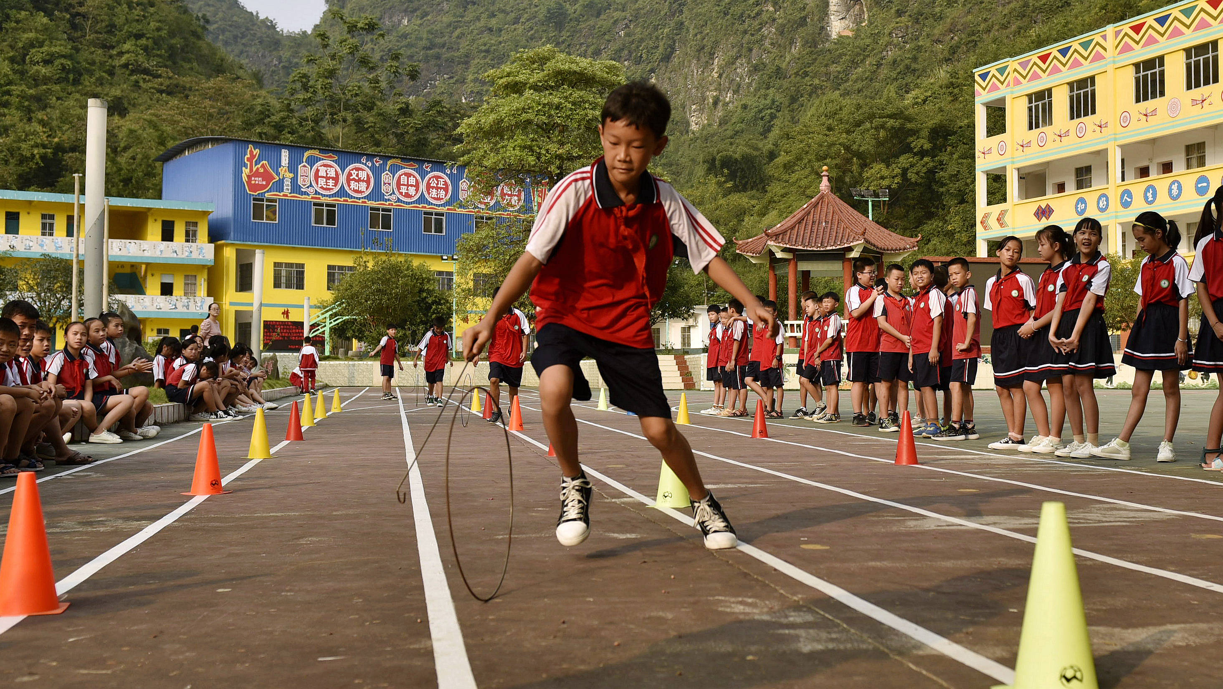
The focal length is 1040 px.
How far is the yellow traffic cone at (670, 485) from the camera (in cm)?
661.7
